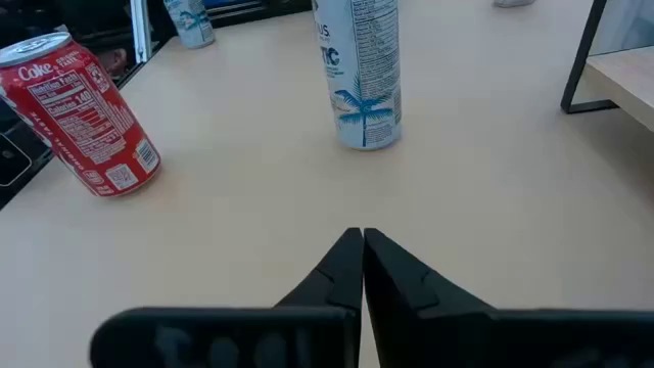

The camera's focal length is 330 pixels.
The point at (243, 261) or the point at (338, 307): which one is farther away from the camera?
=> My answer is the point at (243, 261).
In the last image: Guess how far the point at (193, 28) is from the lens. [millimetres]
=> The depth is 540 millimetres.
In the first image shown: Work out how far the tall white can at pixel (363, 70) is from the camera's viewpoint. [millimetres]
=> I'd say 234 millimetres.
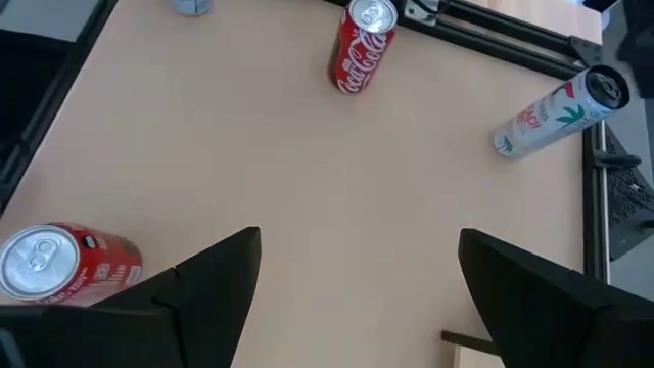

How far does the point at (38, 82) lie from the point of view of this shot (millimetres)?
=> Its depth is about 396 millimetres.
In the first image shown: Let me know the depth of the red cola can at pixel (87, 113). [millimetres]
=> The depth is 240 millimetres.
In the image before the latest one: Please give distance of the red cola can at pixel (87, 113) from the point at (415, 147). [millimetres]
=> Straight line: 252 millimetres.
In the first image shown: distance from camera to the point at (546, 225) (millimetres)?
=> Around 199 millimetres.
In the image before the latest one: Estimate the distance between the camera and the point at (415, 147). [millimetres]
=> 274 millimetres, roughly.
